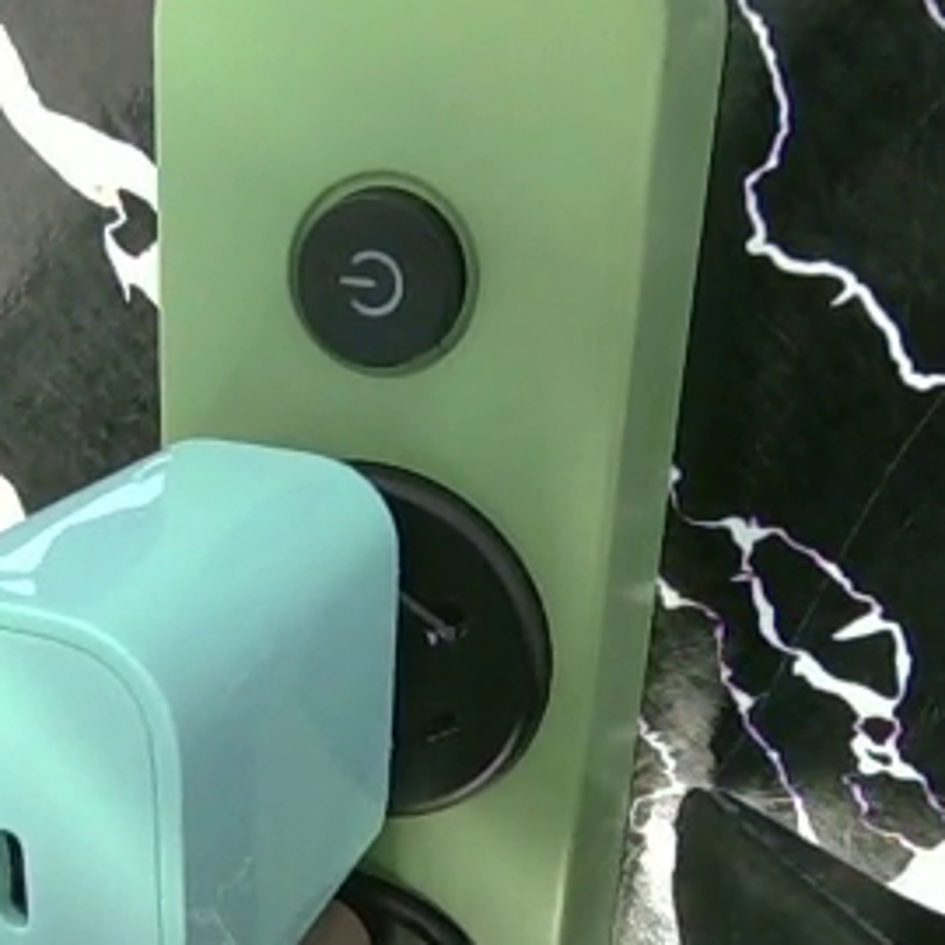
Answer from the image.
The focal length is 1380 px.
(1) With respect to the picture, does the round power button at (383,281) head down or up to reach the teal plug at (120,712)?
Solution: Down.
(2) Across the image, toward the round power button at (383,281), which way does the teal plug at (120,712) need to go? Left or right?
Solution: Right.
